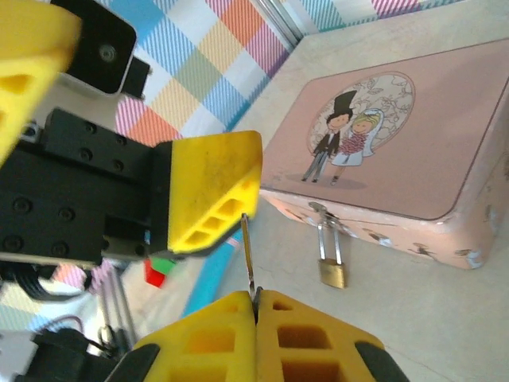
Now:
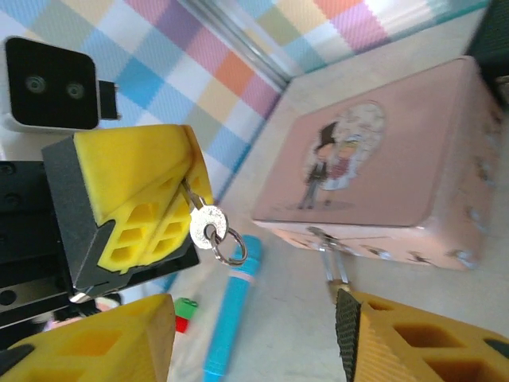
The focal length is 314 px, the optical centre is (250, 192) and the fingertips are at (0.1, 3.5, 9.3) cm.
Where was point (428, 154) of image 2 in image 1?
[459, 143]
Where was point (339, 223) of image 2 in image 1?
[347, 203]
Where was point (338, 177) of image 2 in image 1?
[350, 152]
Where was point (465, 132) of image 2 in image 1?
[504, 124]
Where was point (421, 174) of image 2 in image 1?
[448, 164]
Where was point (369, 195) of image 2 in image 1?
[384, 178]
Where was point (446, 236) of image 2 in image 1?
[463, 236]
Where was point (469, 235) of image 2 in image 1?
[483, 236]
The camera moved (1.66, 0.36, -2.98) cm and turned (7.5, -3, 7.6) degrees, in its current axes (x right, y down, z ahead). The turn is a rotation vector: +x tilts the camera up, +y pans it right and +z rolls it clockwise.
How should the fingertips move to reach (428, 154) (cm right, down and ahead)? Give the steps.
In image 1: (459, 143)
Lens distortion: small
Corrected for the turn = (459, 143) rotated by (-7.5, 3, -7.6) degrees = (474, 155)
Parallax in x = 474 - 428 = 46 px
Pixels from centre = 474 - 250 = 224 px
Depth = (focal length · move right - pixels from centre · move ahead) / parallax = (314 · 1.66 - 224 · (-2.98)) / 46 = (521.24 - (-667.52)) / 46 = 1188.76 / 46 = 25.8 cm
Right of the camera = (x - centre x) · depth / focal length = (428 - 250) · 25.8 / 314 = 14.6 cm
Down from the camera = (y - centre y) · depth / focal length = (154 - 192) · 25.8 / 314 = -3.1 cm
Offset = (right, down, depth) - fingertips = (14.6, -3.1, 25.8) - (0.1, 3.5, 9.3) = (14.5, -6.6, 16.5) cm
Between the fingers? no
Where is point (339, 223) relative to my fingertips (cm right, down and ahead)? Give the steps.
In image 1: (347, 203)
Lens distortion: small
Corrected for the turn = (347, 203) rotated by (-7.5, 3, -7.6) degrees = (370, 231)
Parallax in x = 370 - 339 = 31 px
Pixels from centre = 370 - 250 = 120 px
Depth = (focal length · move right - pixels from centre · move ahead) / parallax = (314 · 1.66 - 120 · (-2.98)) / 31 = (521.24 - (-357.6)) / 31 = 878.84 / 31 = 28.3 cm
Right of the camera = (x - centre x) · depth / focal length = (339 - 250) · 28.3 / 314 = 8.0 cm
Down from the camera = (y - centre y) · depth / focal length = (223 - 192) · 28.3 / 314 = 2.8 cm
Offset = (right, down, depth) - fingertips = (8.0, 2.8, 28.3) - (0.1, 3.5, 9.3) = (7.9, -0.7, 19.0) cm
Between the fingers? no
